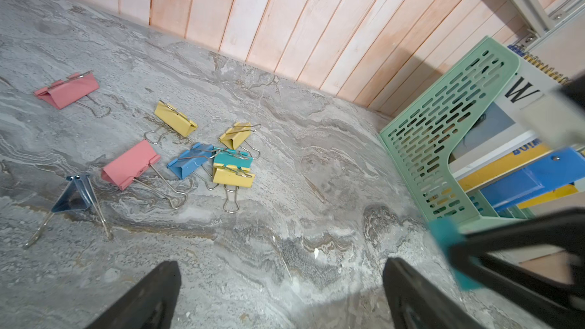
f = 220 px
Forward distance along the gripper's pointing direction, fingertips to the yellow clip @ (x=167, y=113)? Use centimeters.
About 20.3 cm.
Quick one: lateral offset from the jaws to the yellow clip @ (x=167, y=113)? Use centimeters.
Best guess: 14.6 cm left.
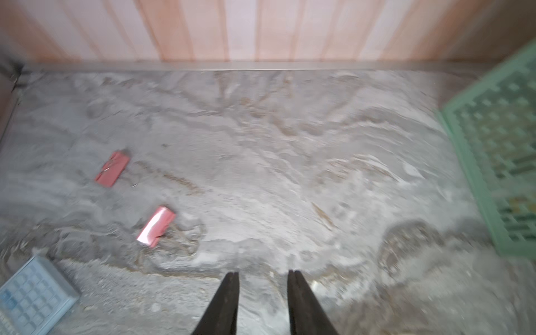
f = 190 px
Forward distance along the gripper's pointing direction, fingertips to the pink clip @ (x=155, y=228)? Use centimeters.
About 13.8 cm.
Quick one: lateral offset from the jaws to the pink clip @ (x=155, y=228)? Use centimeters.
Best guess: 15.0 cm left.
